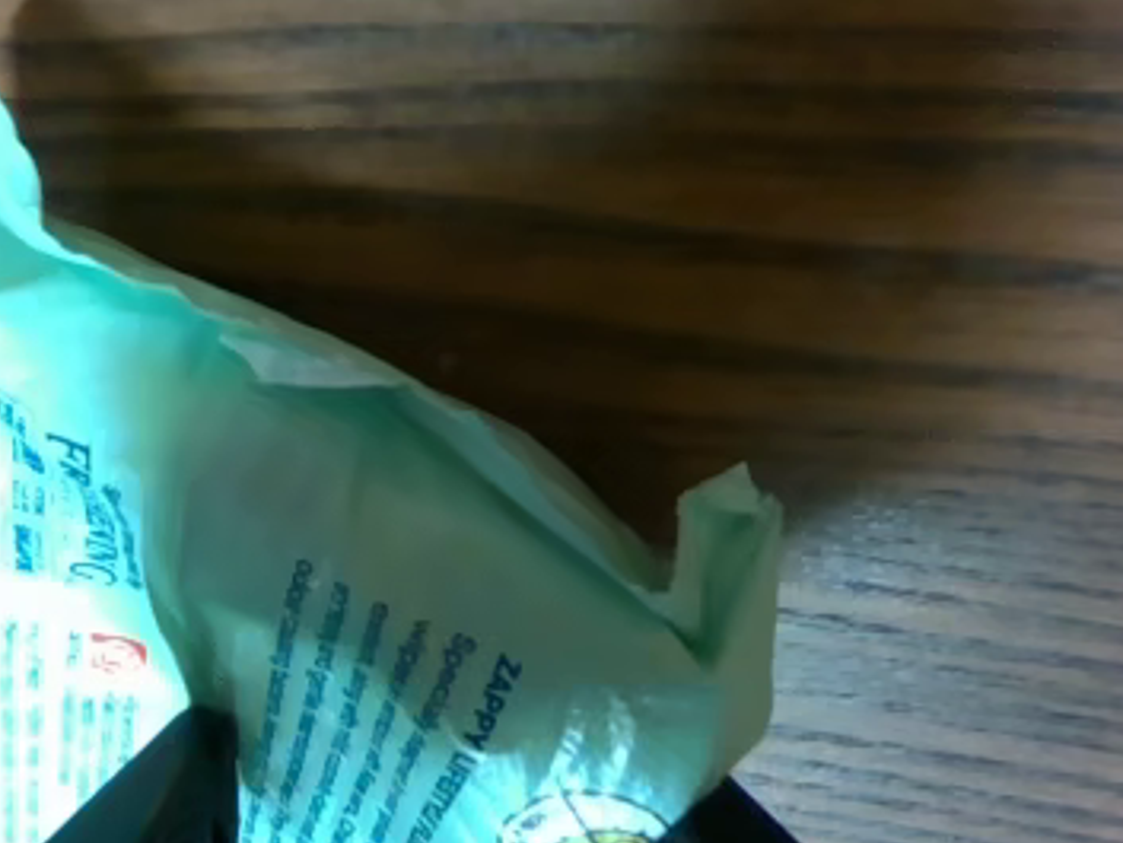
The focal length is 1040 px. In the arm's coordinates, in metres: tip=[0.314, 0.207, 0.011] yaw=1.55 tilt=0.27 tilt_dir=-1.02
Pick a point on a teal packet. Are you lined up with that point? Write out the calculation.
Teal packet: at (243, 532)
Where the gripper would land: (434, 765)
Offset right in the picture ≈ -0.015 m
Offset up in the picture ≈ 0.028 m
Picture right, in the arm's axes = (cos(yaw), sin(yaw)) = (cos(1.55), sin(1.55)) = (0.021, 1.000)
Picture up, in the arm's axes = (-sin(yaw), cos(yaw)) = (-1.000, 0.021)
Move = offset right × picture right + offset up × picture up = -0.015 × (0.021, 1.000) + 0.028 × (-1.000, 0.021) = (-0.028, -0.014) m
New position = tip + move = (0.314, 0.207) + (-0.028, -0.014) = (0.286, 0.193) m
Length of the move = √((-0.028)² + (-0.014)²) = 0.031 m
Lined up (within 0.02 m)? 0.031 ≥ 0.02, so no
